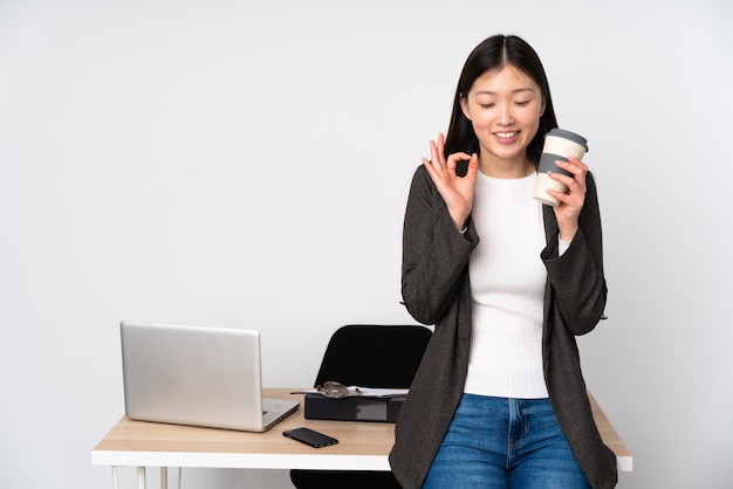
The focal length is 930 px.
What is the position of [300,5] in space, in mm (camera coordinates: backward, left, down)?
(-3404, 243, -880)

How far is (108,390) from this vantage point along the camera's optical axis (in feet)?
11.7

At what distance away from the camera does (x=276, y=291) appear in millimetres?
3477

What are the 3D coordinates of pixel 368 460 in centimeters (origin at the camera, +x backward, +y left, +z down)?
(-207, 0, 48)

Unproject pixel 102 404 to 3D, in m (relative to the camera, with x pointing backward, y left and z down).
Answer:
(-3.56, 1.01, 0.61)

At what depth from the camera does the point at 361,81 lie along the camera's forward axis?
11.2 feet

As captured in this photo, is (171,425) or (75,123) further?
(75,123)

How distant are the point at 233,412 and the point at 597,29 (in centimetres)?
201

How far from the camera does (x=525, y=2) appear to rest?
3371 millimetres

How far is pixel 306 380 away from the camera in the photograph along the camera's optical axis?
3508mm

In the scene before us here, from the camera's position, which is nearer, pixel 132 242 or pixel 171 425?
pixel 171 425

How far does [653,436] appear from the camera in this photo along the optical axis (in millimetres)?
3531

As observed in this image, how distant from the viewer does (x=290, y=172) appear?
344 cm

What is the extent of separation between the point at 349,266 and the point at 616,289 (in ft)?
3.28

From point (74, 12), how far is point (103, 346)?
1.26 metres

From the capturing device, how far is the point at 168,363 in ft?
7.41

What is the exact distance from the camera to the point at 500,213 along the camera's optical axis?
1.97 metres

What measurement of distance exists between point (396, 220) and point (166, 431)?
1.44 meters

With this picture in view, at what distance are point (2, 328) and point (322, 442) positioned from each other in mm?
1884

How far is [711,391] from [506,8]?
5.34ft

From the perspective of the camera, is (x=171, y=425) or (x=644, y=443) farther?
(x=644, y=443)
